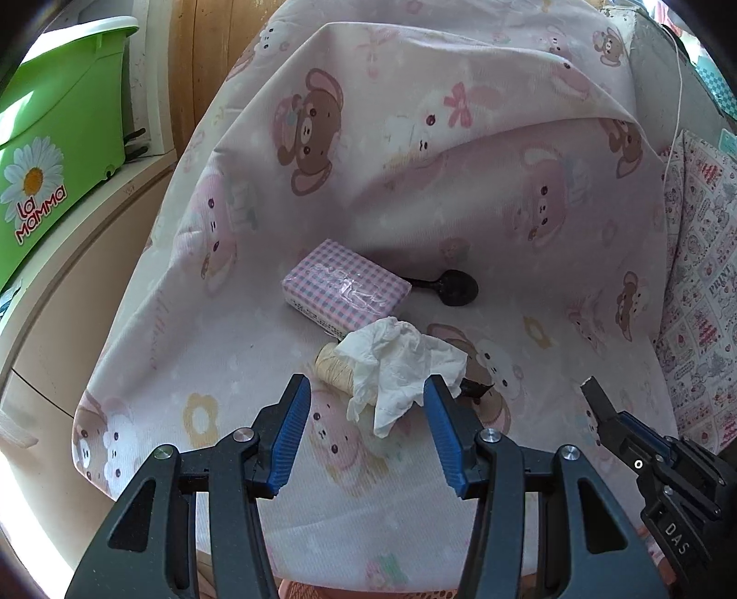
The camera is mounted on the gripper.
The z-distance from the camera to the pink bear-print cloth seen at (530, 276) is 22.0 centimeters.
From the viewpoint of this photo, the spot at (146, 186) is 32.4 centimeters away.
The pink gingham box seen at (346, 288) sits 17.8 centimeters from the camera.
